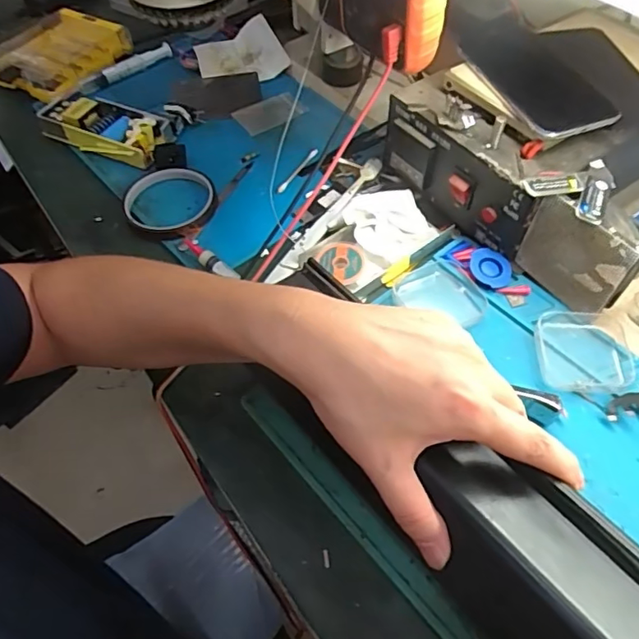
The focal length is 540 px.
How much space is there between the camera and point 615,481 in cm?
36.0

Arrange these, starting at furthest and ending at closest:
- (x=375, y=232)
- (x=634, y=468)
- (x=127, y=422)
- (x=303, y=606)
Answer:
(x=127, y=422), (x=375, y=232), (x=634, y=468), (x=303, y=606)

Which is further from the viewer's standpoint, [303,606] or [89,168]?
[89,168]

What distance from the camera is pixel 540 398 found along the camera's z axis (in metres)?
0.371

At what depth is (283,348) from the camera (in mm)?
272

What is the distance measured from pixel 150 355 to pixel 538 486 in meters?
0.246

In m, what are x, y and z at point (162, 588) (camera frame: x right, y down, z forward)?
(-0.159, 0.272, 0.548)

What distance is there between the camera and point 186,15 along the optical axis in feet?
1.412

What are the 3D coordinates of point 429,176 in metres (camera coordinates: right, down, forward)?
(0.098, -0.128, 0.488)

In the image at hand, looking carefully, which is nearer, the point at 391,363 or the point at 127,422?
the point at 391,363

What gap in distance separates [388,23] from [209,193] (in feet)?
0.726

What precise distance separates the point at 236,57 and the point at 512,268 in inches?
16.36

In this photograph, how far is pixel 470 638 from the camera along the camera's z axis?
31.0cm

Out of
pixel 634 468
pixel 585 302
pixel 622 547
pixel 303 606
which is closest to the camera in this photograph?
pixel 622 547

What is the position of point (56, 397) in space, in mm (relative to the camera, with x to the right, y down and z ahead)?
(-600, 179, 1238)

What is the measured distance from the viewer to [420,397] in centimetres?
26.4

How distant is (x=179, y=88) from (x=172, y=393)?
40.2 cm

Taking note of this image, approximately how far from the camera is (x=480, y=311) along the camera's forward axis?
44.2 centimetres

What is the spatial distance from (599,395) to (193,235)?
360mm

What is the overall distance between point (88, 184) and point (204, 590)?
432 millimetres

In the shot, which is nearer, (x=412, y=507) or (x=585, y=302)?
(x=412, y=507)

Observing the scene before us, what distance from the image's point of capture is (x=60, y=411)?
121.5 cm

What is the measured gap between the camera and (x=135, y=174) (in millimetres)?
540
